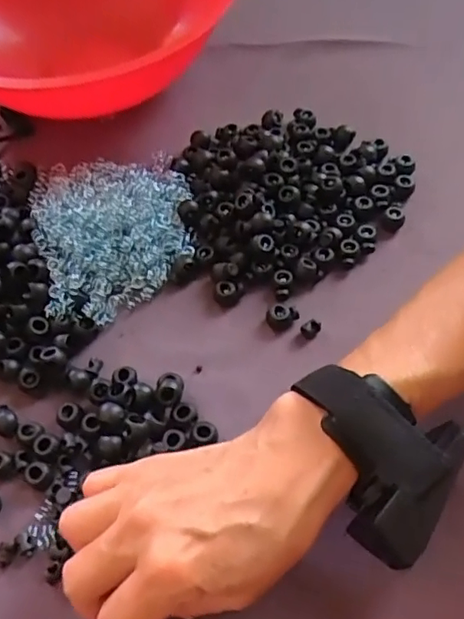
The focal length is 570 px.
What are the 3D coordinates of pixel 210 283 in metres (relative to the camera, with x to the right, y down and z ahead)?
(-0.014, -0.017, 0.371)

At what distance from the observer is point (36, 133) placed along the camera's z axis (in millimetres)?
456

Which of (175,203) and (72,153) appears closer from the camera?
(175,203)

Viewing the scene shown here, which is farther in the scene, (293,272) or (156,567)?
(293,272)

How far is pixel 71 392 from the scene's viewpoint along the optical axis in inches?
13.03

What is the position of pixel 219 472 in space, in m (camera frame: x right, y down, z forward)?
(-0.005, 0.070, 0.241)

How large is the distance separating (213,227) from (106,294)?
0.085m

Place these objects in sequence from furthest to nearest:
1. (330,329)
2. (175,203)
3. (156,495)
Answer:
1. (175,203)
2. (330,329)
3. (156,495)

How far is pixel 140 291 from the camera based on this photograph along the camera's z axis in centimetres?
36.7

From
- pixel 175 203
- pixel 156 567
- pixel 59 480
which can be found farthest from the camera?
pixel 175 203

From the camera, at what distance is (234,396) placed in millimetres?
332

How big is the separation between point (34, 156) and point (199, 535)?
1.153ft

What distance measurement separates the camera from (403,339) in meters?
0.267

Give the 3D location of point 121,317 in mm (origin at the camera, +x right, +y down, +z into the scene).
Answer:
(-72, 5, 364)

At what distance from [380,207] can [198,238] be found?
12.6 centimetres

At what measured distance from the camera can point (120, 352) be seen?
353 millimetres

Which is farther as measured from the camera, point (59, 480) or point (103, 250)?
point (103, 250)

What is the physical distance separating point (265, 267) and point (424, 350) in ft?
0.444

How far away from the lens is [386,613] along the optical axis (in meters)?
0.281

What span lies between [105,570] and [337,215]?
0.266 metres

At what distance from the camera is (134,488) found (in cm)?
24.5

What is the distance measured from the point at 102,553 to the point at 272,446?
8.6 cm

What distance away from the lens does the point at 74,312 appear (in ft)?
1.159
